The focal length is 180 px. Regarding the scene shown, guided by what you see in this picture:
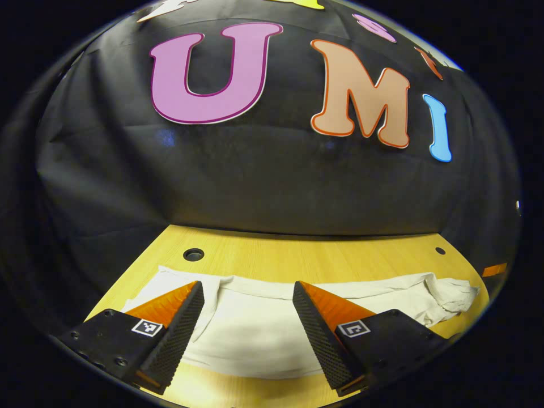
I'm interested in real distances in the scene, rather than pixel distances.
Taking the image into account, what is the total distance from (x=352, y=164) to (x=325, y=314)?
293 millimetres

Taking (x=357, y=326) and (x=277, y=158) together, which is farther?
(x=277, y=158)

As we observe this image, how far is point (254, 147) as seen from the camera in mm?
299

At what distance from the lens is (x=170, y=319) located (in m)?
0.071

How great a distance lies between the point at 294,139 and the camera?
28.6 cm

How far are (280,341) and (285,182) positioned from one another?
12.03 inches

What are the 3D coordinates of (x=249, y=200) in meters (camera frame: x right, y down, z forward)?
(-0.047, -0.007, 0.370)

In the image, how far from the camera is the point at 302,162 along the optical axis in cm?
31.3

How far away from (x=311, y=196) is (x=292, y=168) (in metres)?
0.078

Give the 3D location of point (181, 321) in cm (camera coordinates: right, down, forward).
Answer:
(-5.1, 8.0, 7.6)

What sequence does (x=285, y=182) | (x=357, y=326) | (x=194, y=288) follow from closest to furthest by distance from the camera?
1. (x=357, y=326)
2. (x=194, y=288)
3. (x=285, y=182)

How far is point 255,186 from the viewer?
1.143 feet

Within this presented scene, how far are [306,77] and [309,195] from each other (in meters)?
0.246

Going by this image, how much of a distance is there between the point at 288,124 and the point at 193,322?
311 millimetres

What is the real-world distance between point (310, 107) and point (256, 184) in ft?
0.618

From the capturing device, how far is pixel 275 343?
7.13 inches

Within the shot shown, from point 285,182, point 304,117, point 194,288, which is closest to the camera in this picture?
point 194,288

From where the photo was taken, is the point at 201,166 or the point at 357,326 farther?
the point at 201,166

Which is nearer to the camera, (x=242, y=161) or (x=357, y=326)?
(x=357, y=326)

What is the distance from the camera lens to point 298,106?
247 millimetres

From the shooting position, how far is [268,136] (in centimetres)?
28.4

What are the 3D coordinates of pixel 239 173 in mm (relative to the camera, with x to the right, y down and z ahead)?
(-61, -66, 332)

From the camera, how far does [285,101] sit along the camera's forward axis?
9.53 inches
